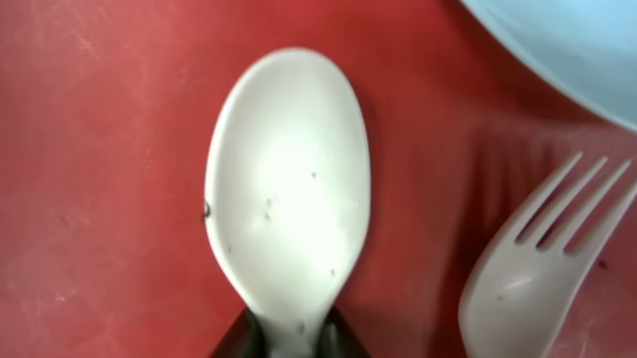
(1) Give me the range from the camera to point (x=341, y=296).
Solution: Close to 4 inches.
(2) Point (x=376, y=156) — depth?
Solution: About 4 inches from the camera.
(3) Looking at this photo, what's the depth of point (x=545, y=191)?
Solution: Around 4 inches.
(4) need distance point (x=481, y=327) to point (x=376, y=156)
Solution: It's about 2 inches.
